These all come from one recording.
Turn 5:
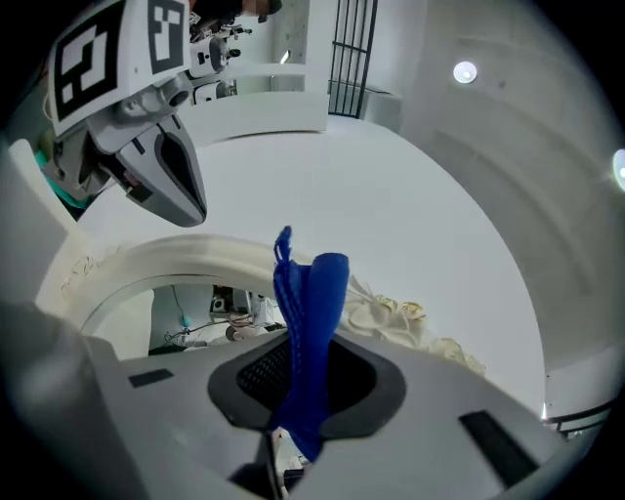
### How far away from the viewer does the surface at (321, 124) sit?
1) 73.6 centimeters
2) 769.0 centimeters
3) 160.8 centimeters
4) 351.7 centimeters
1) 73.6 centimeters

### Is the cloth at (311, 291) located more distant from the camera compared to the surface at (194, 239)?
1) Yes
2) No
2) No

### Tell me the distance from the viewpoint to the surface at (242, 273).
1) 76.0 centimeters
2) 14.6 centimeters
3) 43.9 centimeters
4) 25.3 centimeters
2) 14.6 centimeters

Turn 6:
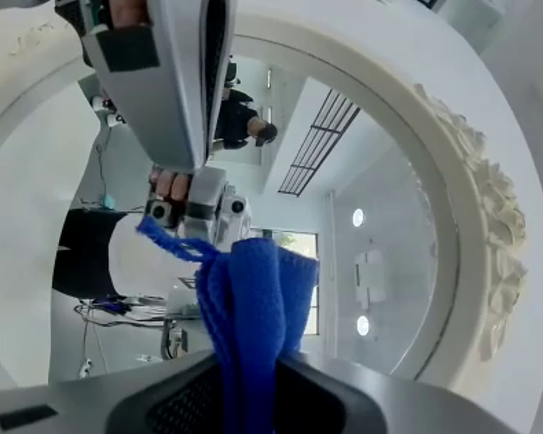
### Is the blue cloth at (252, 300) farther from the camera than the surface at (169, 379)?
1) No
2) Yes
2) Yes

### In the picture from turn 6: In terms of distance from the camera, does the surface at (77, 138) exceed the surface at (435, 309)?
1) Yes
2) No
1) Yes

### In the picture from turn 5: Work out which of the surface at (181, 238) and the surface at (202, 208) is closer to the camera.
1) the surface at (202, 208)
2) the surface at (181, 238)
1) the surface at (202, 208)

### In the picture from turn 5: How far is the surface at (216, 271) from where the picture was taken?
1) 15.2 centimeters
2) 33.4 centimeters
1) 15.2 centimeters

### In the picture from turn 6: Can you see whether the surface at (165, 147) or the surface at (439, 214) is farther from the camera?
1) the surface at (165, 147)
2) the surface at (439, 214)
2) the surface at (439, 214)

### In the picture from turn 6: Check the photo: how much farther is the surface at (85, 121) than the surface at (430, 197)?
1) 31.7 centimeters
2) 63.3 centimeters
1) 31.7 centimeters

